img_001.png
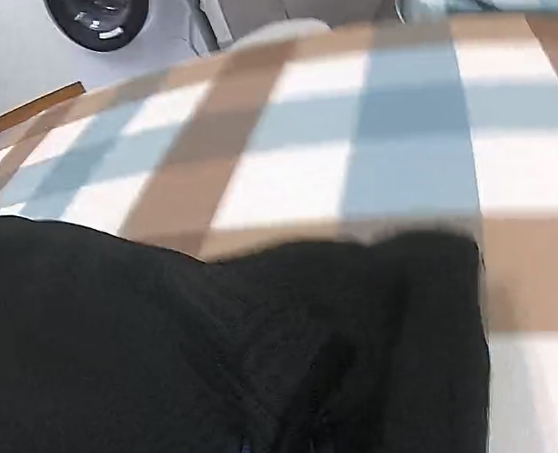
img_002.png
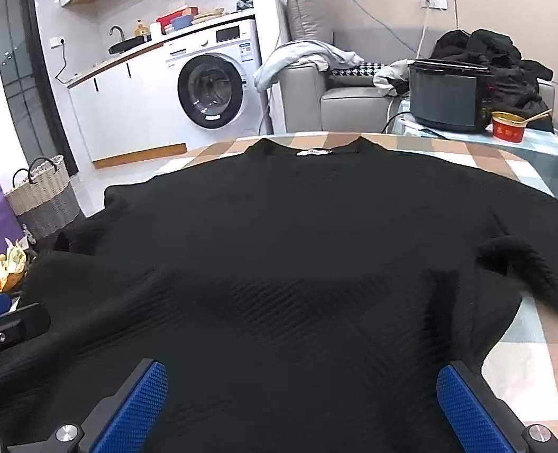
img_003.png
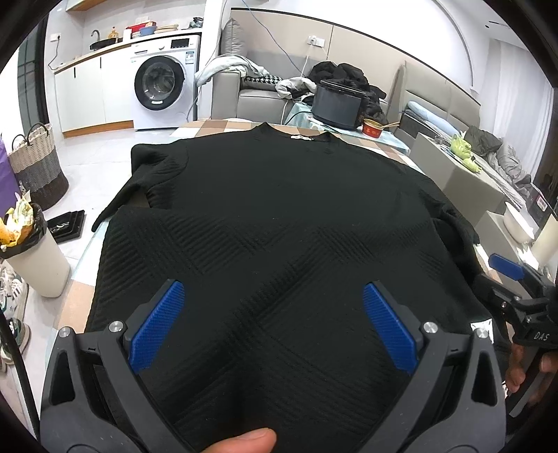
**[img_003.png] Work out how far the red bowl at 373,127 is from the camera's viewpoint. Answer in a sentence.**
The camera sees the red bowl at 373,127 at a depth of 91.5 cm.

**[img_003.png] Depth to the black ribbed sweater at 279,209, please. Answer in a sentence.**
The range from the camera to the black ribbed sweater at 279,209 is 27.4 cm.

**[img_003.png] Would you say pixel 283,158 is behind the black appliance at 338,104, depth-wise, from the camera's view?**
No

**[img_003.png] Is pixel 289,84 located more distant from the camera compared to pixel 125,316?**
Yes

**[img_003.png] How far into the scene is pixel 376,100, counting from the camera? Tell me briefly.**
The range from the camera to pixel 376,100 is 128.6 cm.

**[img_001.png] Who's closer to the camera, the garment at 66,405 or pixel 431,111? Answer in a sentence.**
Of the two, the garment at 66,405 and pixel 431,111, the one nearest the camera is the garment at 66,405.

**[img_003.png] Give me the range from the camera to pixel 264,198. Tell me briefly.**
Pixel 264,198 lies at roughly 28.7 cm from the camera.

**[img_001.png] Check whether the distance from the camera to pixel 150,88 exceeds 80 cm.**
No

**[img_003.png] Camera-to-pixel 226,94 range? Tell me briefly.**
From the lens, pixel 226,94 is about 131.6 cm away.

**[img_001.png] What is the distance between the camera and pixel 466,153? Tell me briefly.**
In camera coordinates, pixel 466,153 has a depth of 23.5 cm.

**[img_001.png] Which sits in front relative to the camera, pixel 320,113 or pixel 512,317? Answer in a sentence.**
Between pixel 320,113 and pixel 512,317, the lens is nearest to pixel 512,317.

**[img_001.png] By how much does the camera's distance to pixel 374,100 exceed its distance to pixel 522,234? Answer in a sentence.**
How much farther pixel 374,100 is than pixel 522,234 from the camera: 11.5 cm.

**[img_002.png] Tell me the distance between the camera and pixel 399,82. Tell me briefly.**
The camera sees pixel 399,82 at a depth of 132.2 cm.

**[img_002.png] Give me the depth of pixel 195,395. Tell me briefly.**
Pixel 195,395 appears at a camera distance of 17.0 cm.

